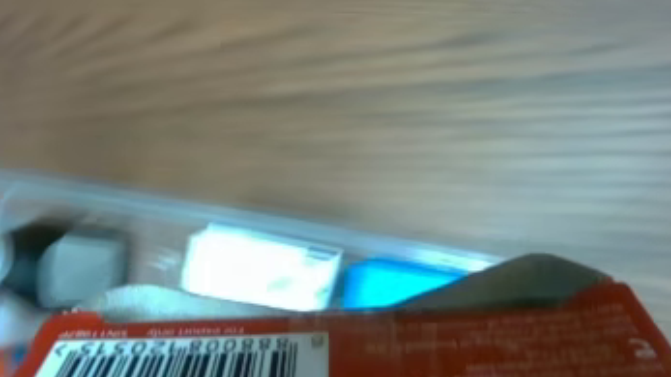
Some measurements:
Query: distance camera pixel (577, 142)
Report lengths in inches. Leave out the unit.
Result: 13.0
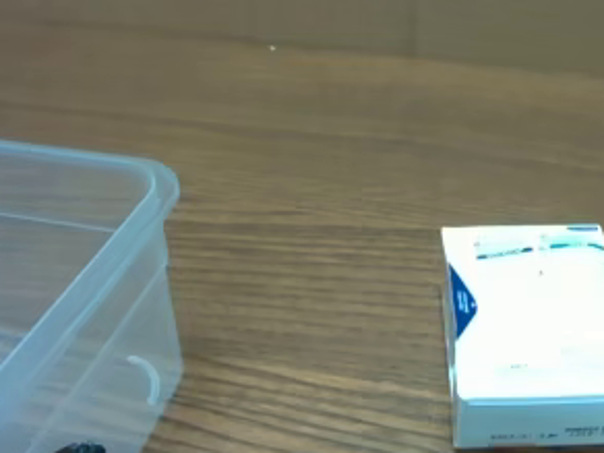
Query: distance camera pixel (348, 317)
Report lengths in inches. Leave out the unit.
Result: 13.1
